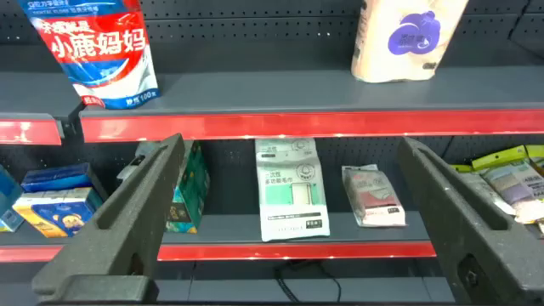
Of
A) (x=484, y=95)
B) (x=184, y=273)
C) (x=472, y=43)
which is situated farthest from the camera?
(x=184, y=273)

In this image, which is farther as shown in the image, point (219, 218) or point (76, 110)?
point (219, 218)

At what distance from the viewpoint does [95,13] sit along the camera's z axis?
386 millimetres

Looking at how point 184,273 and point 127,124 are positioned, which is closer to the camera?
point 127,124

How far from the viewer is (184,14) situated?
63.1cm

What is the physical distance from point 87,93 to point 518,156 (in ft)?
3.66

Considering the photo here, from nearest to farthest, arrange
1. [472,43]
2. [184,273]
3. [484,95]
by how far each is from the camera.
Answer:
[484,95], [472,43], [184,273]

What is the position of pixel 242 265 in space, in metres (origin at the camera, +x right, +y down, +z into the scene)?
(-0.107, 0.407, 1.057)

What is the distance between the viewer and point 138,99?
45.5 cm

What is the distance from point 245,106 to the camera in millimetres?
435

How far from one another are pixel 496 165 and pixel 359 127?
70.1cm

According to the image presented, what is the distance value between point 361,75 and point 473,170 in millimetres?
651

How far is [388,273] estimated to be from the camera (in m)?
1.03

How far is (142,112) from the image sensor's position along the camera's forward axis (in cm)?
44.4

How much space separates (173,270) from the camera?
104.7cm

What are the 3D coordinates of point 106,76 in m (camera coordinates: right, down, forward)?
(-0.252, -0.126, 0.426)

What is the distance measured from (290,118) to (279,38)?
0.32m

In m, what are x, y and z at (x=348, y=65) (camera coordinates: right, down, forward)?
(0.153, -0.181, 0.547)

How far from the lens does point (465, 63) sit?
52.5 cm

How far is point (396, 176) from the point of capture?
0.86 metres

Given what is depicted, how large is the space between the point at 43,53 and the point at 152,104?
0.38 metres

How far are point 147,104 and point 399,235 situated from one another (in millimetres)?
654
